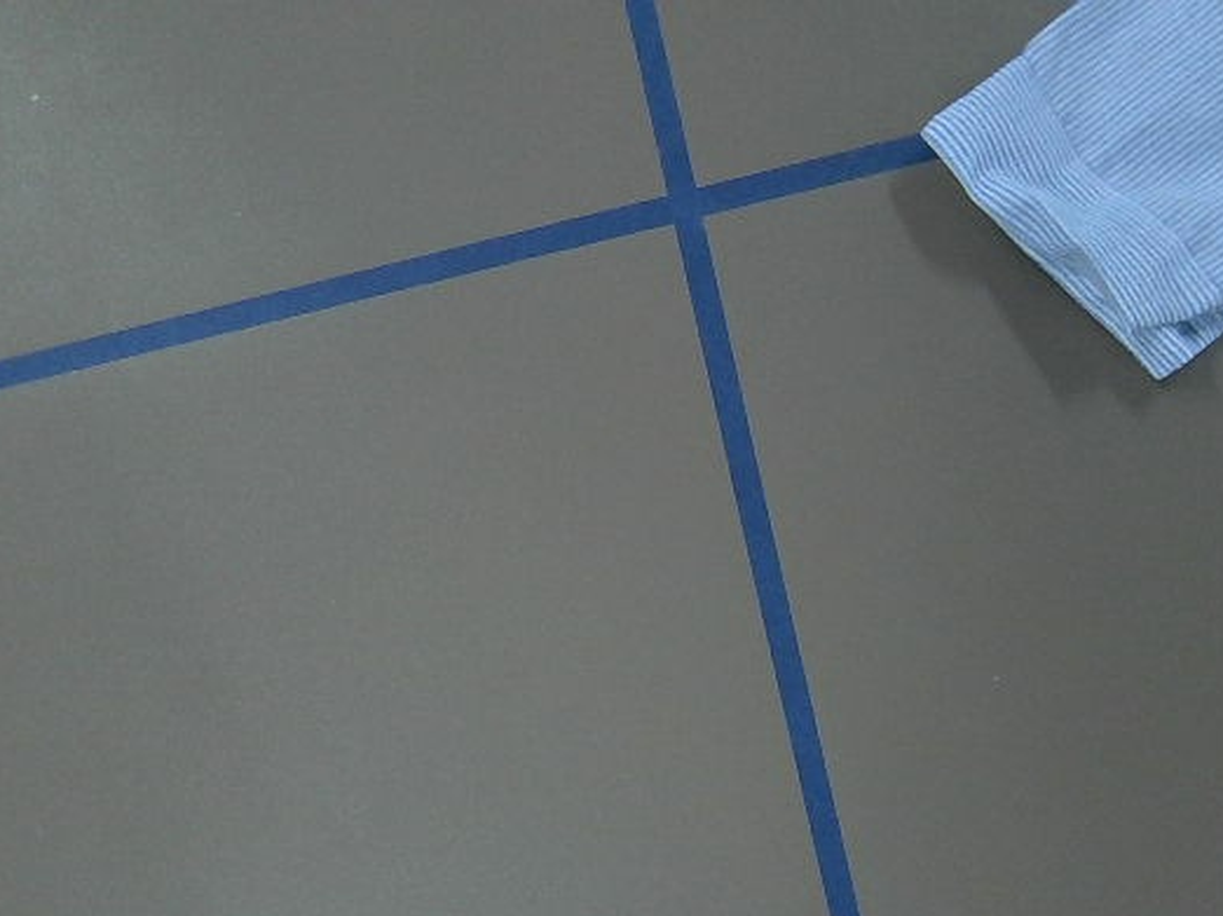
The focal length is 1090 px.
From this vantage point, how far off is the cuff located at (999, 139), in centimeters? 35.8 cm
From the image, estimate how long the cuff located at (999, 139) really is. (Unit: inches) 4.4 in
